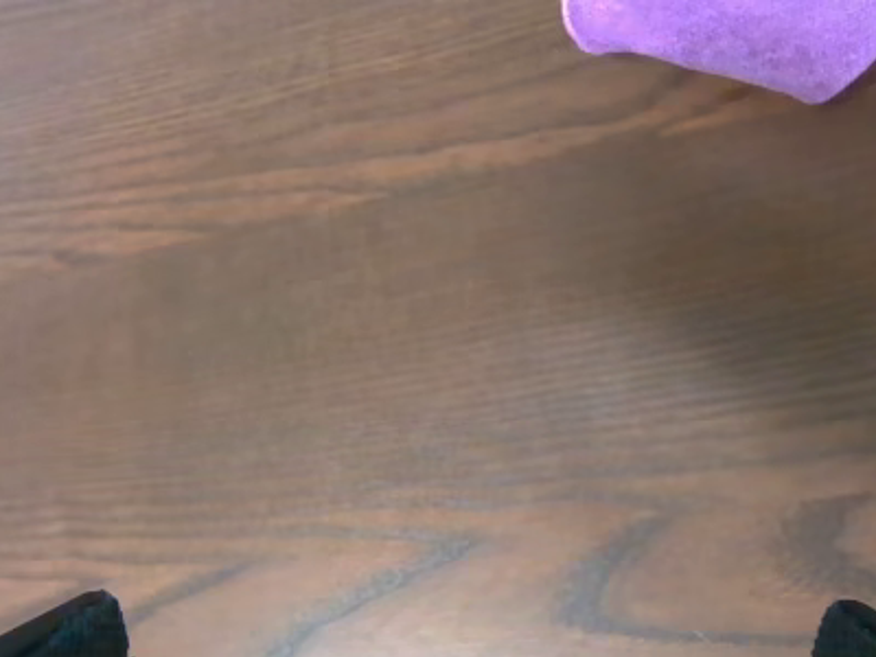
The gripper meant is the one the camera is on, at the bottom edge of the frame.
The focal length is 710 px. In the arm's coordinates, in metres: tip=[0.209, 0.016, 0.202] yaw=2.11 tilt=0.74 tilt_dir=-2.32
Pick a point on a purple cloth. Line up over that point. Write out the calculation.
Purple cloth: pixel (798, 47)
Spot straight below the gripper: (588, 615)
Gap right in the image ≈ 0.097 m
Gap up in the image ≈ 0.224 m
Image right, in the arm's axes = (cos(yaw), sin(yaw)) = (cos(2.11), sin(2.11)) = (-0.513, 0.858)
Image up, in the arm's axes = (-sin(yaw), cos(yaw)) = (-0.858, -0.513)
Move = gap right × image right + gap up × image up = 0.097 × (-0.513, 0.858) + 0.224 × (-0.858, -0.513) = (-0.242, -0.032) m
Goal = tip + move = (0.209, 0.016) + (-0.242, -0.032) = (-0.033, -0.016) m
Distance to move = √((-0.242)² + (-0.032)²) = 0.244 m
Lined up already (within 0.02 m)? 0.244 ≥ 0.02, so no
